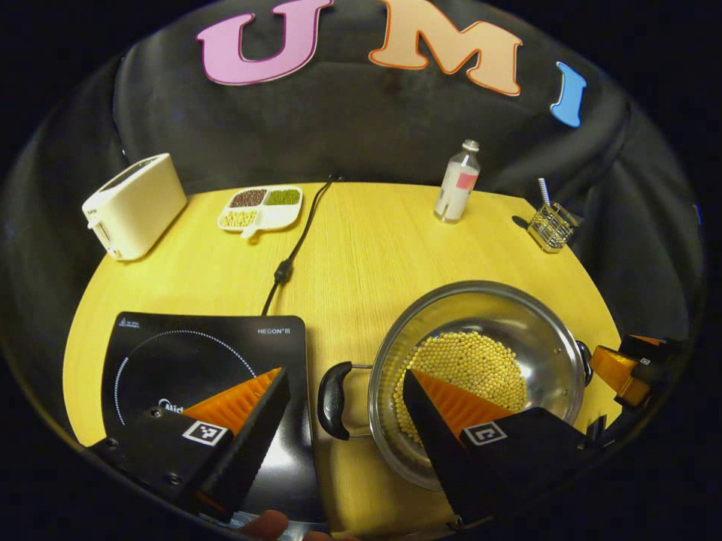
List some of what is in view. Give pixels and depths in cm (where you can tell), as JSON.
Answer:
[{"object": "induction cooktop", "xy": [203, 361], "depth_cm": 18.5}, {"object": "wire basket", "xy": [550, 225]}, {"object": "black cable", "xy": [286, 265]}, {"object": "table", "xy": [376, 248], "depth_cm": 38.9}, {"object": "divided snack dish", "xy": [261, 207], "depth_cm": 42.7}, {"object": "bottle", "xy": [457, 191], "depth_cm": 39.7}]

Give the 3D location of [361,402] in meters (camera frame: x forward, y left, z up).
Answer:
(0.220, -0.003, -0.159)

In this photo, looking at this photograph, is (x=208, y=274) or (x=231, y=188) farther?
(x=231, y=188)

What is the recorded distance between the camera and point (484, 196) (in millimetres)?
573

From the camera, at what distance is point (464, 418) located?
84 millimetres

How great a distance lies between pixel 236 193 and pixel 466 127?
54.3 cm

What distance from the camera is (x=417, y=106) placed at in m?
0.37

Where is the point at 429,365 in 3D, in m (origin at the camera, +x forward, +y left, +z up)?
(0.239, -0.077, -0.118)

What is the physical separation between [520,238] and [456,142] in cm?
28.4

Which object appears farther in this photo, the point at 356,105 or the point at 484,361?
the point at 356,105

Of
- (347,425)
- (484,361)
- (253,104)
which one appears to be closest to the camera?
(347,425)

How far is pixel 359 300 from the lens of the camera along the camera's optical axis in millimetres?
314

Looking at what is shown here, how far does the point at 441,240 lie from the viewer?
0.42 metres

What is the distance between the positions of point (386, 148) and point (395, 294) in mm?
364

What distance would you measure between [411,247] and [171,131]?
0.63m

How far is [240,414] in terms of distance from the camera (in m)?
0.08

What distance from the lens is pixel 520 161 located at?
1.575 feet

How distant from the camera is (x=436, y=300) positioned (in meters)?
0.23
